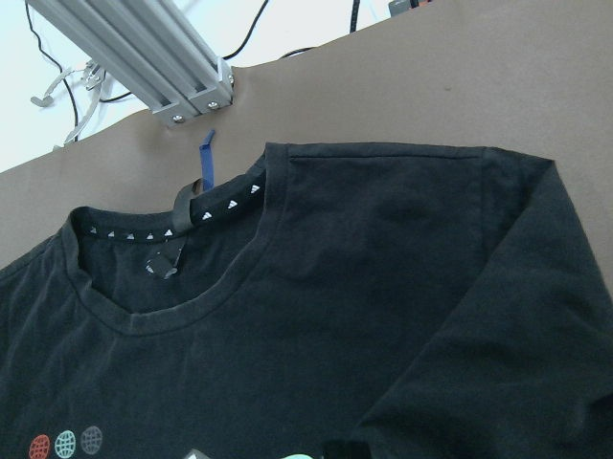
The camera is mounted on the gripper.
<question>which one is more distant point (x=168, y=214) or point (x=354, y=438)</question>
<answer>point (x=168, y=214)</answer>
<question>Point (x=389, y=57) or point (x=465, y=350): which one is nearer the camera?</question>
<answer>point (x=465, y=350)</answer>
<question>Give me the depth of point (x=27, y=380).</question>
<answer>33.1 cm</answer>
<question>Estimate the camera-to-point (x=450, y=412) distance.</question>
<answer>20.5 cm</answer>
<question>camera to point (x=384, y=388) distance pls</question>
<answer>23.4 cm</answer>
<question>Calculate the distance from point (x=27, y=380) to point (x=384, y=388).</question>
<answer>27.1 cm</answer>
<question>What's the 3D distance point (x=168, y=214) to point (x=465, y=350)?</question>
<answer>22.8 cm</answer>
